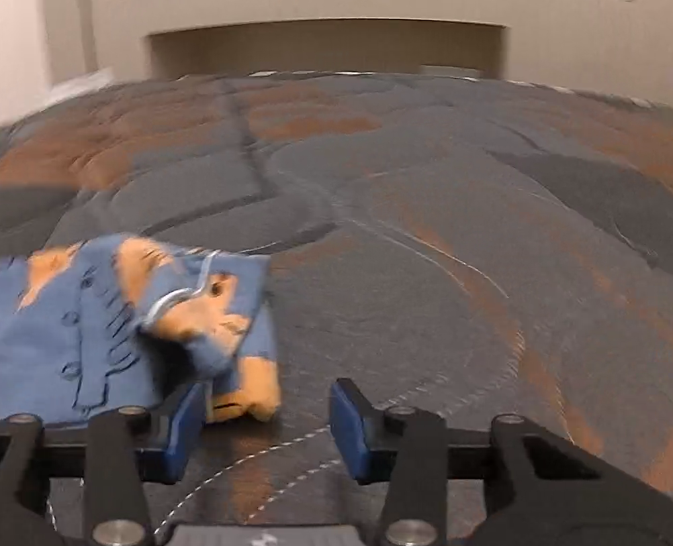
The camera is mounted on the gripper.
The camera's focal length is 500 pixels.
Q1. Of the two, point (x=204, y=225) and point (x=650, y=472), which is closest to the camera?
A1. Point (x=650, y=472).

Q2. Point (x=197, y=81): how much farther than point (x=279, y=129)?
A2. 48.9cm.

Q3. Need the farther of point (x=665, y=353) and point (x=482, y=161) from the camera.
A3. Point (x=482, y=161).

